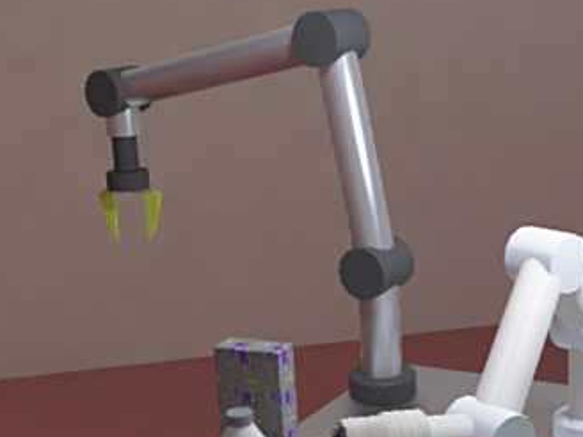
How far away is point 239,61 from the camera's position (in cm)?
163.5

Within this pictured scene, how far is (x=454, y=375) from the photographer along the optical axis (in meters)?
1.689

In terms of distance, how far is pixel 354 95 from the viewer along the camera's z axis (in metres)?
1.546

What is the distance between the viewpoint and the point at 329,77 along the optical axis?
1.544 m

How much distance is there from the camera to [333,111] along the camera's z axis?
61.04 inches

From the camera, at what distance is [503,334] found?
1236 mm

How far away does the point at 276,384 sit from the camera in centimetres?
131.0

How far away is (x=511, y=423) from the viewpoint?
113.6cm

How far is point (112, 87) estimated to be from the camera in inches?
70.32
